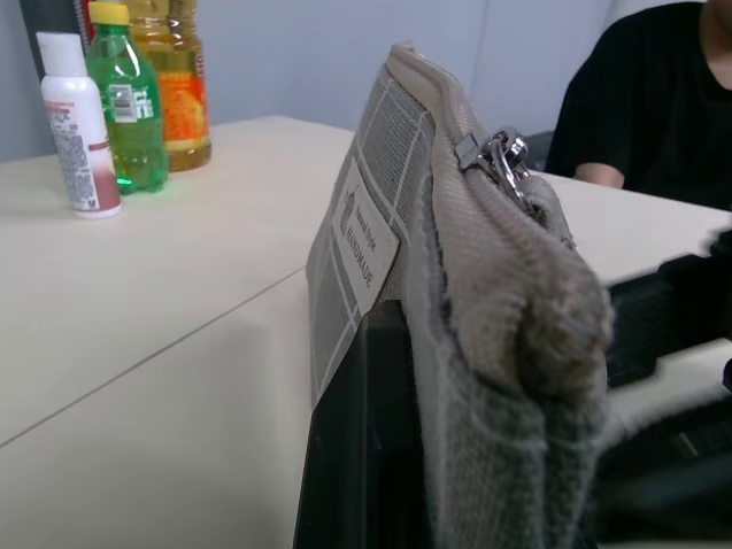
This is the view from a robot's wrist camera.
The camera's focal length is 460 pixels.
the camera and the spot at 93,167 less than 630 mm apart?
Yes.
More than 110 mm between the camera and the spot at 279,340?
Yes.
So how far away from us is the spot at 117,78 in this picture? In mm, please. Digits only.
384
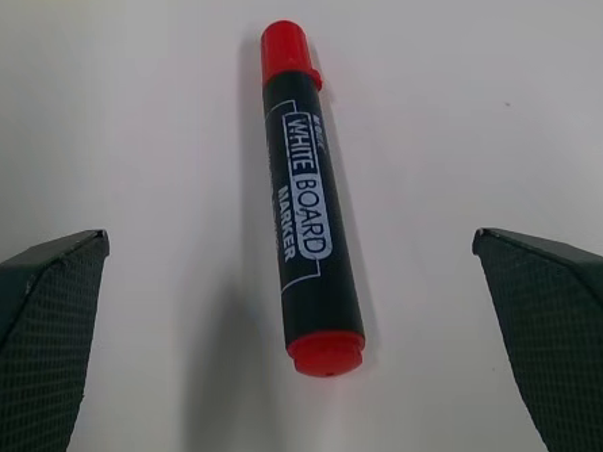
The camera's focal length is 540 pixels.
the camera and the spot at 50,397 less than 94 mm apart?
Yes.
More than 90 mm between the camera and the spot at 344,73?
Yes.
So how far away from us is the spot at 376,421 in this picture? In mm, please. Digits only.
126
